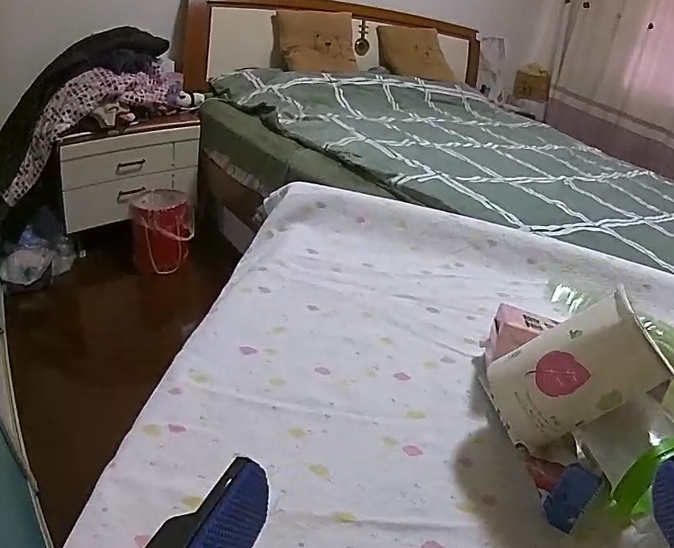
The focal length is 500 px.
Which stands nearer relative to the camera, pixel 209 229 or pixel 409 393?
pixel 409 393

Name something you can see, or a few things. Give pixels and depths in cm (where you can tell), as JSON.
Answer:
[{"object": "bed", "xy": [482, 163]}, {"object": "green-rimmed lid", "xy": [643, 477]}, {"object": "pink carton", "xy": [519, 325], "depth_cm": 30.2}]

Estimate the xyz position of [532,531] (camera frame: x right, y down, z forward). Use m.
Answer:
(0.094, 0.130, 0.211)

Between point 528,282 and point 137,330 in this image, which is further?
point 137,330

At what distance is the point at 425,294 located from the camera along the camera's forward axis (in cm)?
40.4

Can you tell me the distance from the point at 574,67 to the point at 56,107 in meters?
3.227

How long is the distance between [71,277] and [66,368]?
0.534m

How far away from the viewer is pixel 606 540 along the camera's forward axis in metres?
0.204

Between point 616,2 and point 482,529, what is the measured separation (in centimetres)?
370.7

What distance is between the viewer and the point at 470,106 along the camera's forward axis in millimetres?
2578

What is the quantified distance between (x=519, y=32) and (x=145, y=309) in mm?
3134

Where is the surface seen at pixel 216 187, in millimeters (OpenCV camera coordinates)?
(-484, -342, 1909)

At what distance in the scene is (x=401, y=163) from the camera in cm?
137.2

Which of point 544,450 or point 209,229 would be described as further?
point 209,229

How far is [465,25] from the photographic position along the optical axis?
292.0 centimetres

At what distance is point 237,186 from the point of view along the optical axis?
1766 millimetres

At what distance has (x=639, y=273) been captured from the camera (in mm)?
451

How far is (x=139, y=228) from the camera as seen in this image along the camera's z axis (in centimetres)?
176.8
